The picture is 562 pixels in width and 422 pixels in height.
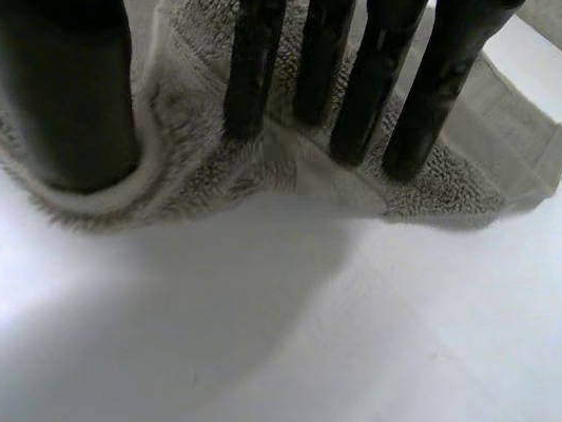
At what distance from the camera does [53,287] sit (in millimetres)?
140

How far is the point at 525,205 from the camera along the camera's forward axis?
0.935 ft

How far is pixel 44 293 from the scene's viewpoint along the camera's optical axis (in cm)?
13.8

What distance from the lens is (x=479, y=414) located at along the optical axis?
18.3cm

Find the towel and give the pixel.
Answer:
(191, 117)

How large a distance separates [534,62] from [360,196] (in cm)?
42.5

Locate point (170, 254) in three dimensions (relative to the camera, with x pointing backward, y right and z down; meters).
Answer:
(-0.162, -0.044, 0.017)

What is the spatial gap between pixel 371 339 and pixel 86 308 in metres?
0.115

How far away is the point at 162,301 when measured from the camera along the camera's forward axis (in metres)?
0.151

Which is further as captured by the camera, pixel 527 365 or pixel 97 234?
pixel 527 365

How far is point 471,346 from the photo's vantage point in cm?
20.2

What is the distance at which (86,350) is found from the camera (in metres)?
0.134

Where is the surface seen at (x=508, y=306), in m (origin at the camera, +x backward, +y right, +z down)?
(-0.229, 0.122, 0.051)

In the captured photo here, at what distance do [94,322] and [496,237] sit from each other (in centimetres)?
22.4

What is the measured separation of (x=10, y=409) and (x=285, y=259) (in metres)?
0.110

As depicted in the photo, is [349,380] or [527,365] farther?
[527,365]

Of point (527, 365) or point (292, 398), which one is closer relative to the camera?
point (292, 398)

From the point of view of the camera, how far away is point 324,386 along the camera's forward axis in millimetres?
159
